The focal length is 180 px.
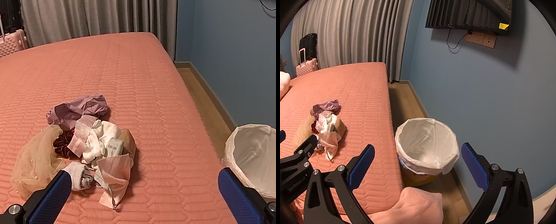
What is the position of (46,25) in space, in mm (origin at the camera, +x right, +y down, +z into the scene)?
(-938, -885, 1500)

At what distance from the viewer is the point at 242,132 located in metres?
0.43

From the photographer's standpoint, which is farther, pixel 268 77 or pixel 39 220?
pixel 268 77

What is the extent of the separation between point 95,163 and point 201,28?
60.00 inches

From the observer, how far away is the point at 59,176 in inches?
3.78

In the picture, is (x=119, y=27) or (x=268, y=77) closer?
(x=268, y=77)

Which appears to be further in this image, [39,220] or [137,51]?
[137,51]

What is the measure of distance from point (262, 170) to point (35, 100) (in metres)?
0.84

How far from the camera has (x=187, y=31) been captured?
1.66 meters

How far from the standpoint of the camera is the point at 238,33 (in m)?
0.90

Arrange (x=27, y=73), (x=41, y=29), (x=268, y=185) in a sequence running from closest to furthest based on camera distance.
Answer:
(x=268, y=185) → (x=27, y=73) → (x=41, y=29)

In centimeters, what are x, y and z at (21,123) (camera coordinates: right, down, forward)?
(-38.4, 3.3, 49.9)

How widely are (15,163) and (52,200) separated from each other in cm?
40.1

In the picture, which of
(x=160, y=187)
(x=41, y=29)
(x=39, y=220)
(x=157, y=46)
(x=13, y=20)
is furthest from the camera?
(x=41, y=29)

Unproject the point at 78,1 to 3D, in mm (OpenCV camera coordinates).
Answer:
(-575, -1055, 1403)

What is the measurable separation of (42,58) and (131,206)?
103.4cm

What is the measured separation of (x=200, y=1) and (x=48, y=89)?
4.760 ft

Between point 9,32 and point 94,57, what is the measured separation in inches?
50.03

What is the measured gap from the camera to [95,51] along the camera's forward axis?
3.150 feet

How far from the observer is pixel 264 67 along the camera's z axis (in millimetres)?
732

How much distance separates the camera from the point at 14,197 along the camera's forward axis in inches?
11.86

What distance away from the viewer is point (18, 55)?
113.9 cm

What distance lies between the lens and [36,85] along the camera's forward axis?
0.70 meters
